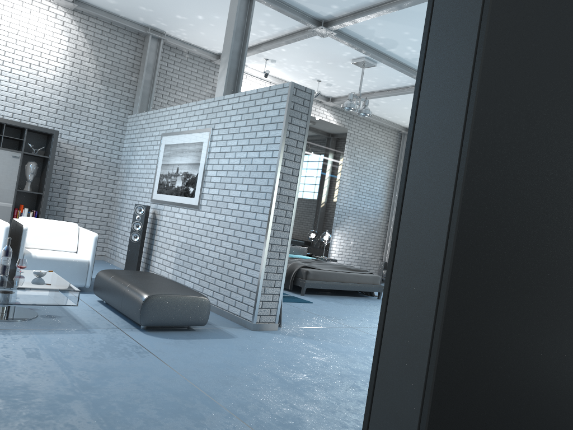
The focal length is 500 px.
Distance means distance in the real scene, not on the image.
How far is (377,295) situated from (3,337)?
23.3 feet

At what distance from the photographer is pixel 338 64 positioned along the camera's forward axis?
8712 millimetres

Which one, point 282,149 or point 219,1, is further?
point 219,1

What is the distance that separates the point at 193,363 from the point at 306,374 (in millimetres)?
845

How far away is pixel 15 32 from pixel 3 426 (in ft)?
22.6

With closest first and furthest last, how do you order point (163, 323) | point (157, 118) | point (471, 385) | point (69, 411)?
point (471, 385), point (69, 411), point (163, 323), point (157, 118)

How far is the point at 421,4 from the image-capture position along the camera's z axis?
608cm

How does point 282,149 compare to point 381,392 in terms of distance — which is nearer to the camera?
point 381,392

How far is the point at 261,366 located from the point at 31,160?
5.32 m

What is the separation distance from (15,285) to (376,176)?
9.76 meters

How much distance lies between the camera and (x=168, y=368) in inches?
132

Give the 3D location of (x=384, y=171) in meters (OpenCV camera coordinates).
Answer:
(2.48, -1.10, 12.58)

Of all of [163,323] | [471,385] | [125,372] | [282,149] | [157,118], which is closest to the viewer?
[471,385]

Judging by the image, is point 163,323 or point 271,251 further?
point 271,251

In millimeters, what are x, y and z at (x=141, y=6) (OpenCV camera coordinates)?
(-2188, -3153, 7506)

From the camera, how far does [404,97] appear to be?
1002 cm

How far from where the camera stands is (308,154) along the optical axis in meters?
10.8

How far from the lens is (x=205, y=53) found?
904cm

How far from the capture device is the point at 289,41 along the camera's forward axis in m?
7.64

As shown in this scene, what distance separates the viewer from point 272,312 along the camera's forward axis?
5035mm

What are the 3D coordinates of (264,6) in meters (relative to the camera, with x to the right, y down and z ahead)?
(-0.30, -2.87, 6.82)

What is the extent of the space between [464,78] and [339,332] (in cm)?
525

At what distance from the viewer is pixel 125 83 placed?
331 inches
